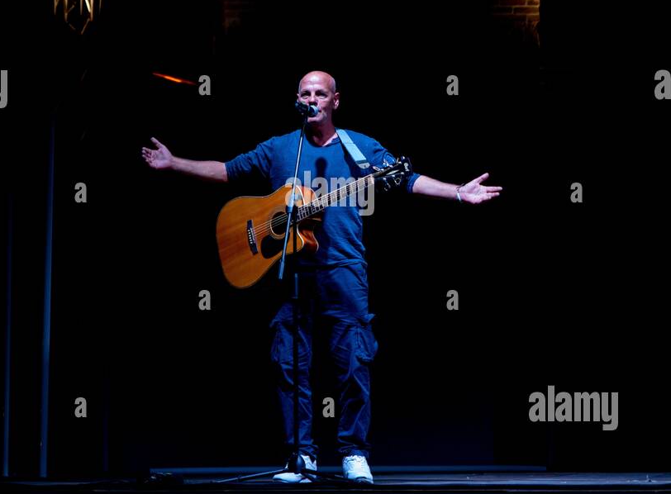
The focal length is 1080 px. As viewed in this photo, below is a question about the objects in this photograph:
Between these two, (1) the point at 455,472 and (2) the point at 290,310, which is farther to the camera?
(1) the point at 455,472

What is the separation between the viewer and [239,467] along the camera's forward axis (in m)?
5.94

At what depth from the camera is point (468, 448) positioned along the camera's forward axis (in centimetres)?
596

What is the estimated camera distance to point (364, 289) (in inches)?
188

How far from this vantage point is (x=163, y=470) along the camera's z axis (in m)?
5.78

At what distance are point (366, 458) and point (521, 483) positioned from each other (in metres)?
0.70

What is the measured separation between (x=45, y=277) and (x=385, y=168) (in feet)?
6.31

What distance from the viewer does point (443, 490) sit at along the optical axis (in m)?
4.11

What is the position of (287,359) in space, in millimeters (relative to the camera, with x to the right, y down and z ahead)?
(-208, 492, 4706)

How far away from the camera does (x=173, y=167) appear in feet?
16.3

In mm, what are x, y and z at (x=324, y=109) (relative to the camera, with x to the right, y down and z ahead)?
(-49, -608, 4749)

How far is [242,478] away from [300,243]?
1015mm

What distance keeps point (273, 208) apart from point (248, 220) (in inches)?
7.3

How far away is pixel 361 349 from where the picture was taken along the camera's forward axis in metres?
4.66

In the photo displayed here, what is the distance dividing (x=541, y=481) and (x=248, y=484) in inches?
50.1

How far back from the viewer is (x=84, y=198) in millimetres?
5514

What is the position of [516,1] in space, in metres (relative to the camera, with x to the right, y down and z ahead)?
(1.06, -1.44, 6.29)

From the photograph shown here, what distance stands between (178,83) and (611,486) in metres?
3.12

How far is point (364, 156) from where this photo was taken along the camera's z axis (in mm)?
4722
